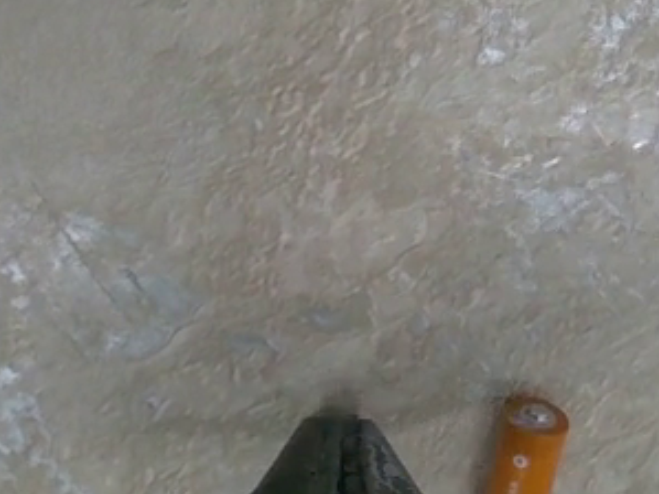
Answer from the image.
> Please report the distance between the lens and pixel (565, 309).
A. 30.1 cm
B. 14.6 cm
B. 14.6 cm
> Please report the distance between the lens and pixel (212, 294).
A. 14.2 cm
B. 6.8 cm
A. 14.2 cm
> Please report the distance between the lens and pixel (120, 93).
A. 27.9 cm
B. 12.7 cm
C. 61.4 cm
B. 12.7 cm
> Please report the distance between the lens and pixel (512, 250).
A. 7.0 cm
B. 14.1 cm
B. 14.1 cm
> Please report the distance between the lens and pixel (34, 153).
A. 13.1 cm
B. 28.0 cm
A. 13.1 cm
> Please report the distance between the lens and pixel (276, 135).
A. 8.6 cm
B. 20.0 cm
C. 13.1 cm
C. 13.1 cm
